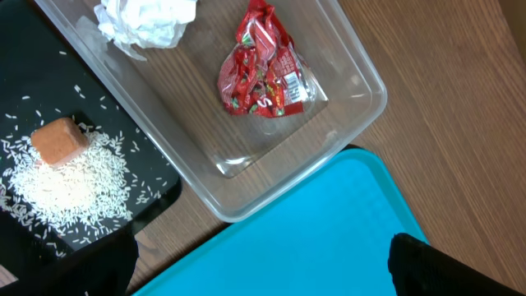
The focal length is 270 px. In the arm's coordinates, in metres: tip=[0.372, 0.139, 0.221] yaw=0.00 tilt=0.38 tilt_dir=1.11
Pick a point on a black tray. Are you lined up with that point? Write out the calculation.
Black tray: pixel (49, 67)
Where the gripper would land: (229, 155)
Gap right in the picture ≈ -0.184 m
Gap up in the picture ≈ 0.094 m
Picture right, in the arm's axes = (cos(yaw), sin(yaw)) = (cos(0.00), sin(0.00)) = (1.000, 0.000)
Picture up, in the arm's axes = (-sin(yaw), cos(yaw)) = (0.000, 1.000)
Move = gap right × picture right + gap up × picture up = -0.184 × (1.000, 0.000) + 0.094 × (0.000, 1.000) = (-0.184, 0.094) m
Target = tip + move = (0.372, 0.139) + (-0.184, 0.094) = (0.188, 0.233) m
Distance to move = √((-0.184)² + 0.094²) = 0.207 m
Lined up (within 0.02 m)? 0.207 ≥ 0.02, so no
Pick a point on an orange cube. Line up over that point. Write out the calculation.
Orange cube: pixel (60, 141)
Where the gripper would land: (229, 155)
Gap right in the picture ≈ -0.168 m
Gap up in the picture ≈ 0.019 m
Picture right, in the arm's axes = (cos(yaw), sin(yaw)) = (cos(0.00), sin(0.00)) = (1.000, 0.000)
Picture up, in the arm's axes = (-sin(yaw), cos(yaw)) = (0.000, 1.000)
Move = gap right × picture right + gap up × picture up = -0.168 × (1.000, 0.000) + 0.019 × (0.000, 1.000) = (-0.168, 0.019) m
Target = tip + move = (0.372, 0.139) + (-0.168, 0.019) = (0.204, 0.158) m
Distance to move = √((-0.168)² + 0.019²) = 0.169 m
Lined up before moving (within 0.02 m)? 0.169 ≥ 0.02, so no
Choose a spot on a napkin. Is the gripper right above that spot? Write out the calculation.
Napkin: pixel (148, 19)
Where the gripper would land: (229, 155)
Gap right in the picture ≈ -0.069 m
Gap up in the picture ≈ 0.123 m
Picture right, in the arm's axes = (cos(yaw), sin(yaw)) = (cos(0.00), sin(0.00)) = (1.000, 0.000)
Picture up, in the arm's axes = (-sin(yaw), cos(yaw)) = (0.000, 1.000)
Move = gap right × picture right + gap up × picture up = -0.069 × (1.000, 0.000) + 0.123 × (0.000, 1.000) = (-0.069, 0.123) m
Target = tip + move = (0.372, 0.139) + (-0.069, 0.123) = (0.303, 0.262) m
Distance to move = √((-0.069)² + 0.123²) = 0.141 m
Lined up (within 0.02 m)? 0.141 ≥ 0.02, so no
